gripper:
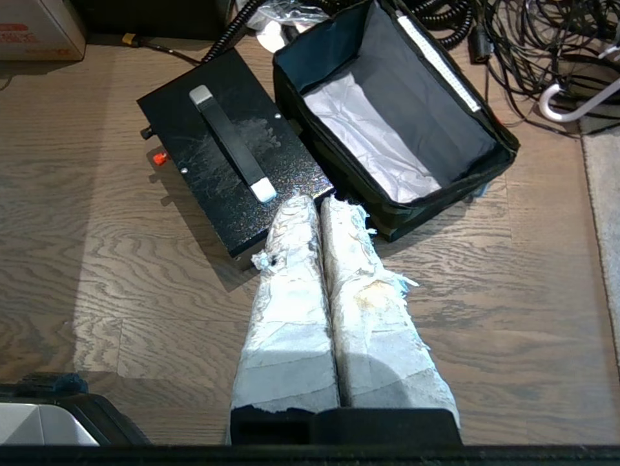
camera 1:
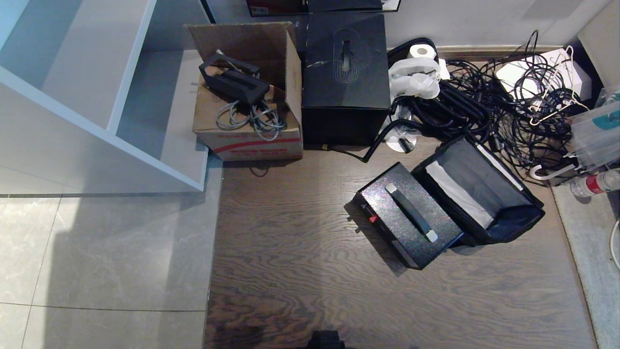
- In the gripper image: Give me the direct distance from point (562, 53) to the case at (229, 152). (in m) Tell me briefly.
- The segment joining point (562, 53) and the case at (229, 152) has a length of 0.640 m.
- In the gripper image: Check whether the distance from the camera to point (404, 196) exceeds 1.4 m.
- no
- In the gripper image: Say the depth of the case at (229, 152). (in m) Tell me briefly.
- The z-distance from the camera to the case at (229, 152) is 0.545 m.
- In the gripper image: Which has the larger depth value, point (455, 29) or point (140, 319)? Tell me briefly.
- Between point (455, 29) and point (140, 319), the object deeper in the scene is point (455, 29).
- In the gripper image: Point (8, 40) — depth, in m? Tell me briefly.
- From where the picture was taken, point (8, 40) is about 0.683 m away.
